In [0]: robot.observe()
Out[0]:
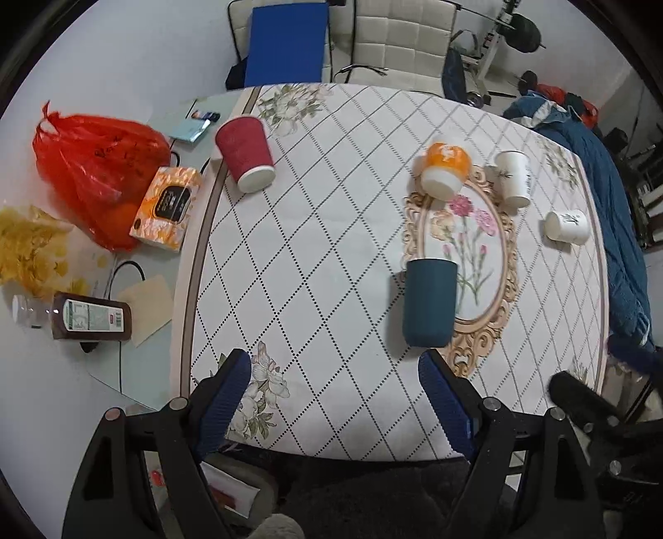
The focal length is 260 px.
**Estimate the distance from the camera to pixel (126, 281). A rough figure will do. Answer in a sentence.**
It's 14 in away.

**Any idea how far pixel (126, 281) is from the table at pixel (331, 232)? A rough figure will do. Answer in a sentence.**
That's roughly 15 in.

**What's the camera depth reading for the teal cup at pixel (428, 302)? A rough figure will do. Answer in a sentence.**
It's 11 in away.

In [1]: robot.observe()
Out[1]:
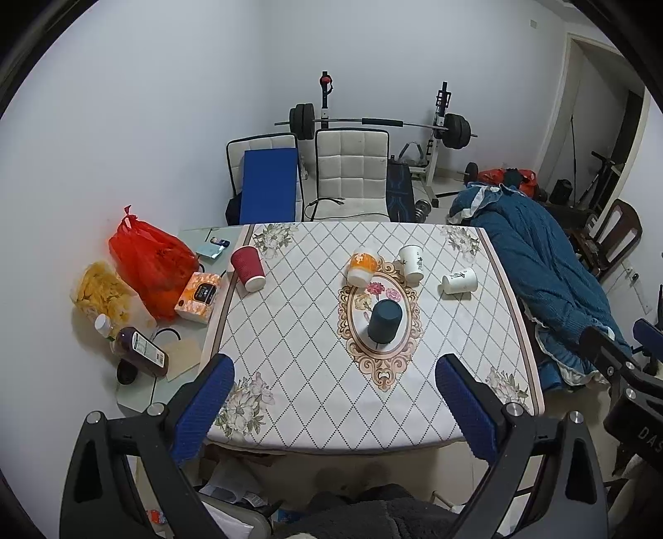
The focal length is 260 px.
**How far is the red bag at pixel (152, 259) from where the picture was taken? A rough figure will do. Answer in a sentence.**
The red bag at pixel (152, 259) sits about 22 in away.

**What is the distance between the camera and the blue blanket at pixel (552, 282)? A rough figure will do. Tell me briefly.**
Depth: 40 in.

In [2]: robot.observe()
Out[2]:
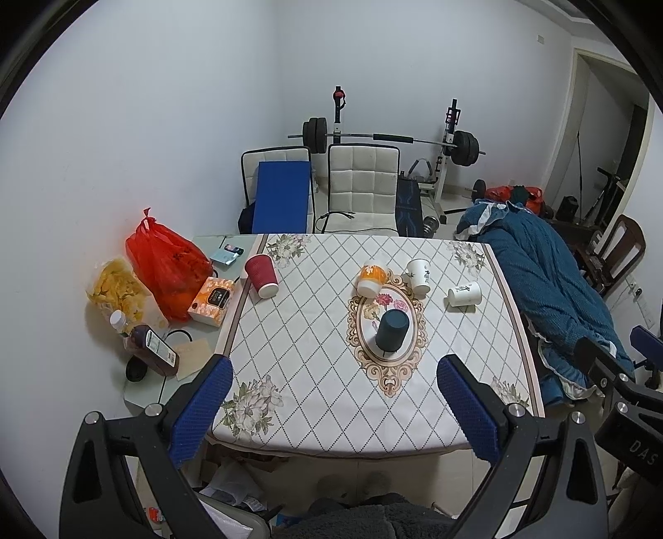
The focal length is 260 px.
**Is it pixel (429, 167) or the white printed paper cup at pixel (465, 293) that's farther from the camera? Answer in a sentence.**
My answer is pixel (429, 167).

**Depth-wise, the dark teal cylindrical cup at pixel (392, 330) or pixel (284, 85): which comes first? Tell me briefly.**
Should be the dark teal cylindrical cup at pixel (392, 330).

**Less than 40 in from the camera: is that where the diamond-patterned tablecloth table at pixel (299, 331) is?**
Yes.

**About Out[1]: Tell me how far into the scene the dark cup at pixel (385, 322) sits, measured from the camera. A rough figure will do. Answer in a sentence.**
That's 20 in.

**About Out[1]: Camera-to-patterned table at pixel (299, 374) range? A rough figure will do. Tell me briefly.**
21 in from the camera.

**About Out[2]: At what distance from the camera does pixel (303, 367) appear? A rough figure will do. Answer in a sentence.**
It's 23 in away.

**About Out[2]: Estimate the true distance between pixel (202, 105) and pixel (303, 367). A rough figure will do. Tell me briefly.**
Roughly 42 in.

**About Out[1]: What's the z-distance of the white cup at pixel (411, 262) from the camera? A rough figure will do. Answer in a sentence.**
It's about 26 in away.

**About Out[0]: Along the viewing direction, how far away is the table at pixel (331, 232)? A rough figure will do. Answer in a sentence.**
I'd estimate 14 in.

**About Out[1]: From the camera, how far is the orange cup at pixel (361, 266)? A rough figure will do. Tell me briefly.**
Around 25 in.

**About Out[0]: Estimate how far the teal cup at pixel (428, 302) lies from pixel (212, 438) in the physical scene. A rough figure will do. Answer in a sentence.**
It's about 10 in.

